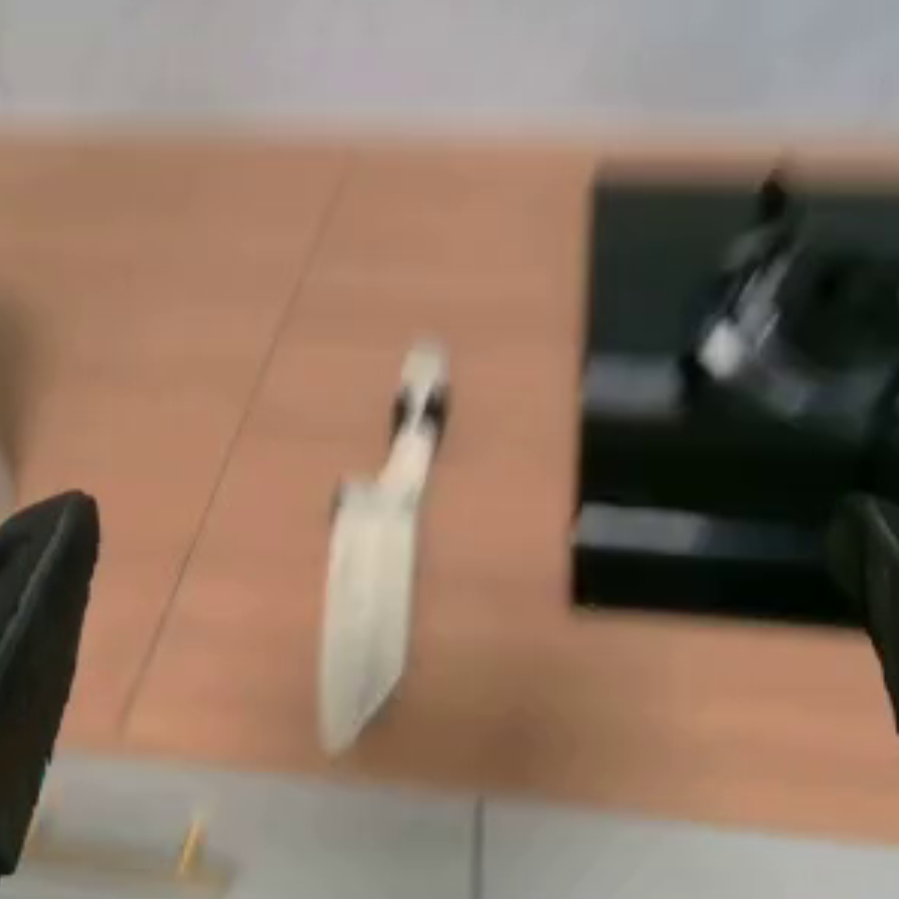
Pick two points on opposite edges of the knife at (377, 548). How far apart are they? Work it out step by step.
Actual size ≈ 4.3 cm
Edges: (330, 540), (413, 554)
Apparent size = √((413 − 330)² + (554 − 540)²) = 84 px
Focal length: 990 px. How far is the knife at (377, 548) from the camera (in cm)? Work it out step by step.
Distance from the camera = focal length × actual size ÷ apparent size = 990 × 4.3 ÷ 84 = 50.7 cm
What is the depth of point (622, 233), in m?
0.700
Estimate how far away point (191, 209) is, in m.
0.760
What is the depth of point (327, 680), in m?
0.460
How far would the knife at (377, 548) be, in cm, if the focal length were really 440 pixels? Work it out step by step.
Distance from the camera = focal length × actual size ÷ apparent size = 440 × 4.3 ÷ 84 = 22.5 cm
